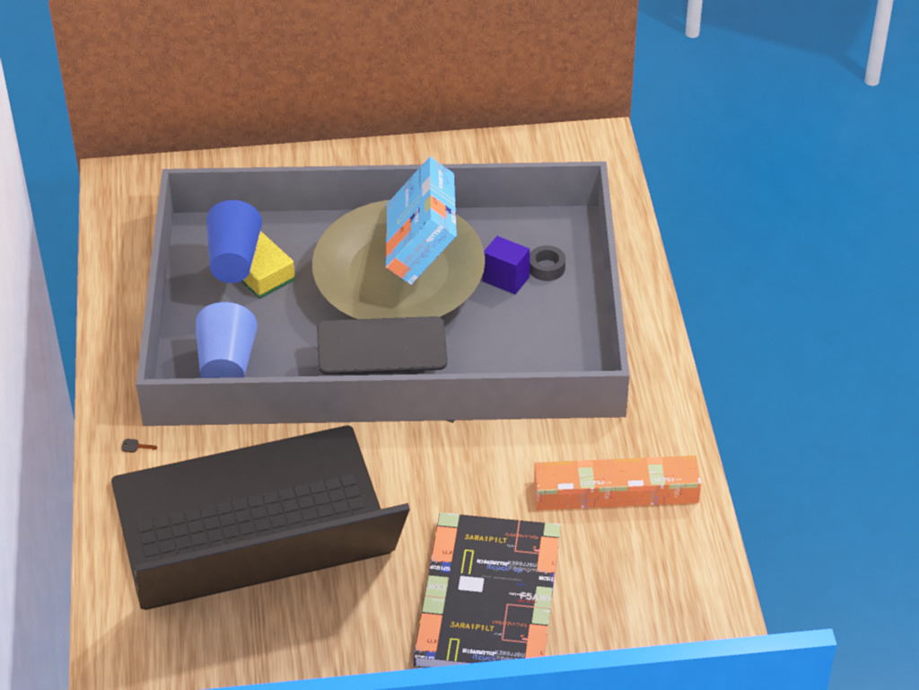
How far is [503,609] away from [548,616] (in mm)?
52

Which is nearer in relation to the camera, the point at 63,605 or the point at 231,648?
the point at 231,648

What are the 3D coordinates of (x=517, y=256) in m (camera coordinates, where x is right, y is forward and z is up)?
(0.075, 2.699, 0.115)

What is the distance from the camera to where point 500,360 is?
2.643 meters

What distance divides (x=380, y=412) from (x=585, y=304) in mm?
333

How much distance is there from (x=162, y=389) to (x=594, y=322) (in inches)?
22.35

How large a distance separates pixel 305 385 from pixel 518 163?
0.483 metres

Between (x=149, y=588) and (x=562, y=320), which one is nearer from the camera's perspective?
(x=149, y=588)

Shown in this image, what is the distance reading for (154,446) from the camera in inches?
100.13

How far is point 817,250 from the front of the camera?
12.440ft

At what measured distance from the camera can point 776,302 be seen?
369.7 cm

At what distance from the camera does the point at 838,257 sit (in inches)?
148.74

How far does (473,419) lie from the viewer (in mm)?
2574

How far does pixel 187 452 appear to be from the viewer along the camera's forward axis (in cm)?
254.1

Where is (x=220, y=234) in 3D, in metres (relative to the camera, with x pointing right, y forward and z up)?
(-0.307, 2.660, 0.141)

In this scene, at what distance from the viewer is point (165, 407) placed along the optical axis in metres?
2.548

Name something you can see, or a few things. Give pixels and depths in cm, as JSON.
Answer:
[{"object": "block", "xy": [506, 265], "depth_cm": 269.8}]

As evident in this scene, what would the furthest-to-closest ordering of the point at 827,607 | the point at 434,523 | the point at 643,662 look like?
the point at 827,607 → the point at 434,523 → the point at 643,662
